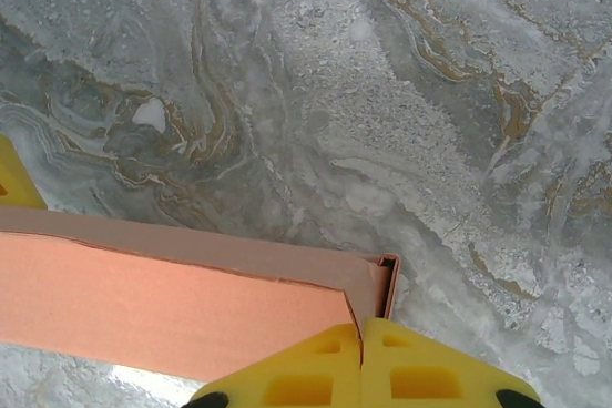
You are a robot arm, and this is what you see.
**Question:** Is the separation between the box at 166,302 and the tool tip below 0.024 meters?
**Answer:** Nope

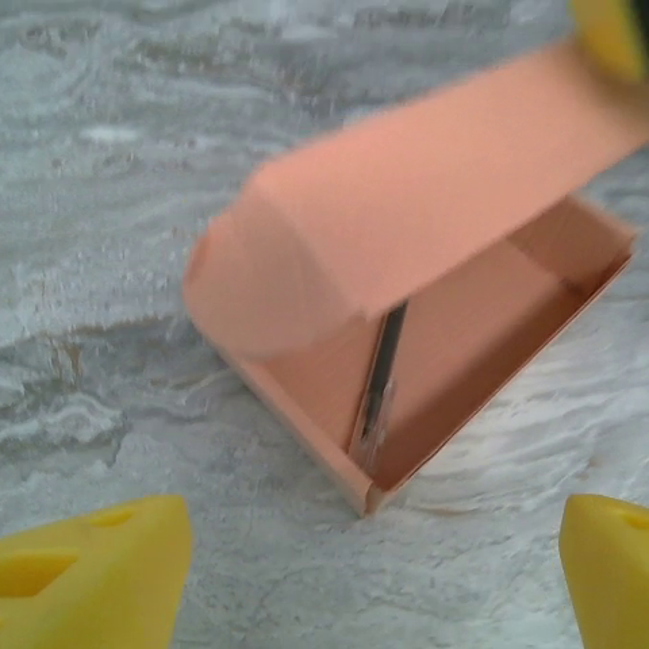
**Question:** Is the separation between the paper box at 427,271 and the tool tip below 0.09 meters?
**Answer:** Yep

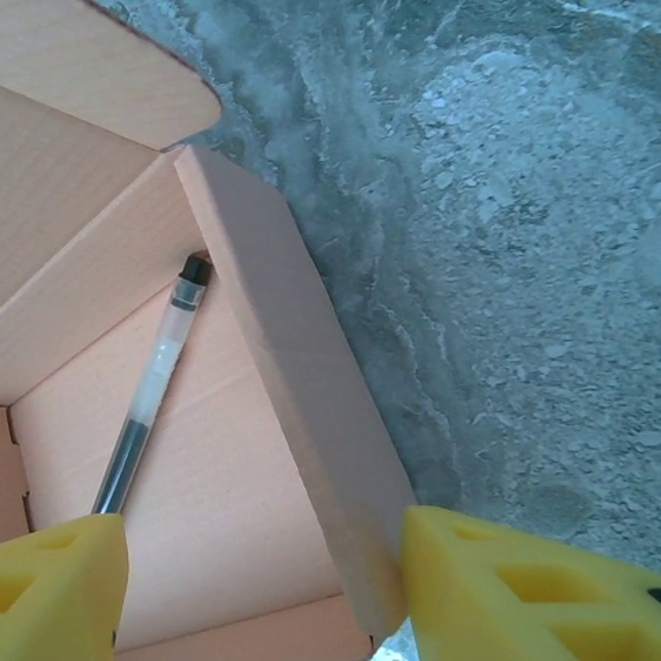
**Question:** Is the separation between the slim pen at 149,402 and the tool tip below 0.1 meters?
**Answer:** Yep

